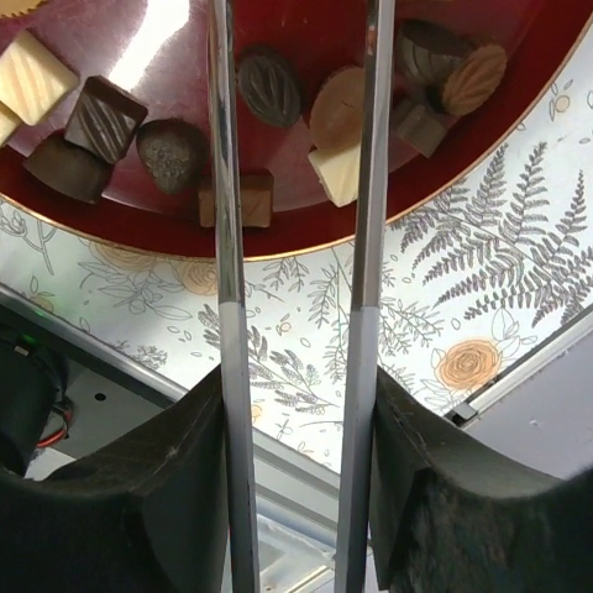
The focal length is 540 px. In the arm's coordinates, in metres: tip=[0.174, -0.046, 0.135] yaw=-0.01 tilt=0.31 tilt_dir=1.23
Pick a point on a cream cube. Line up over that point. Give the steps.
Cream cube: pixel (30, 79)
Spot straight below the gripper: (276, 206)
Offset right in the picture ≈ -0.092 m
Offset up in the picture ≈ 0.059 m
Picture right, in the arm's axes = (cos(yaw), sin(yaw)) = (cos(-0.01), sin(-0.01)) = (1.000, -0.010)
Picture up, in the arm's axes = (-sin(yaw), cos(yaw)) = (0.010, 1.000)
Move = offset right · picture right + offset up · picture up = -0.092 · (1.000, -0.010) + 0.059 · (0.010, 1.000) = (-0.091, 0.060) m
New position = tip + move = (0.174, -0.046) + (-0.091, 0.060) = (0.083, 0.014) m
Distance to move = √((-0.091)² + 0.060²) = 0.109 m
Lined up before moving (within 0.02 m)? 0.109 ≥ 0.02, so no
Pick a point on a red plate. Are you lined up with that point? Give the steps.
Red plate: pixel (135, 43)
Spot straight below the gripper: (276, 206)
Offset right in the picture ≈ -0.054 m
Offset up in the picture ≈ 0.068 m
Picture right, in the arm's axes = (cos(yaw), sin(yaw)) = (cos(-0.01), sin(-0.01)) = (1.000, -0.010)
Picture up, in the arm's axes = (-sin(yaw), cos(yaw)) = (0.010, 1.000)
Move = offset right · picture right + offset up · picture up = -0.054 · (1.000, -0.010) + 0.068 · (0.010, 1.000) = (-0.053, 0.069) m
New position = tip + move = (0.174, -0.046) + (-0.053, 0.069) = (0.121, 0.023) m
Distance to move = √((-0.053)² + 0.069²) = 0.087 m
Lined up (within 0.02 m)? 0.087 ≥ 0.02, so no
